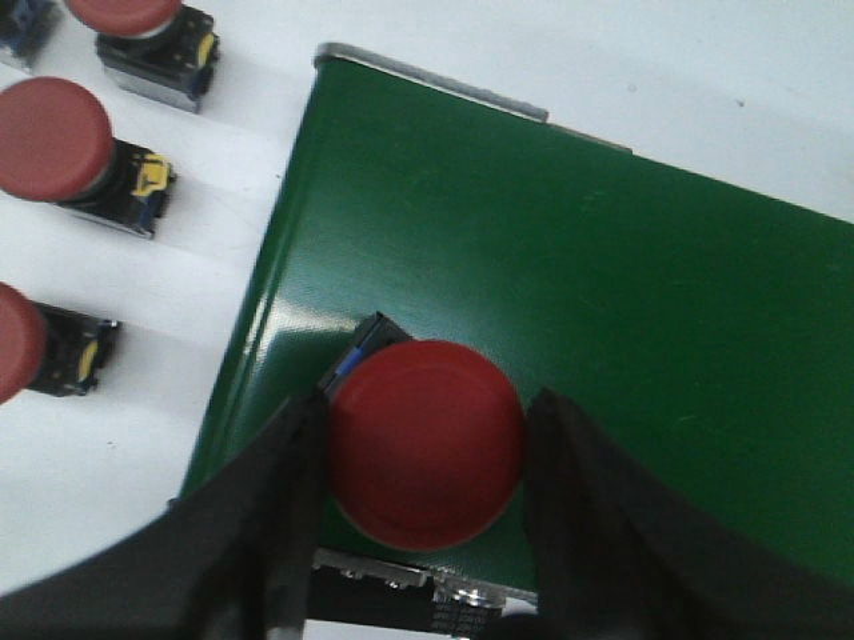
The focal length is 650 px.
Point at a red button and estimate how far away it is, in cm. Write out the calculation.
Pixel: (429, 432)
Edge pixels: (427, 342), (427, 550)
Size in the image = 550 − 342 = 208 px
Physical size ≈ 3.9 cm
Distance = focal length × physical size / size in the image = 650 × 3.9 / 208 = 12.2 cm
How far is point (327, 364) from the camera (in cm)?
20.5
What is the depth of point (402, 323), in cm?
21.1
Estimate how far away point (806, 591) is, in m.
0.063
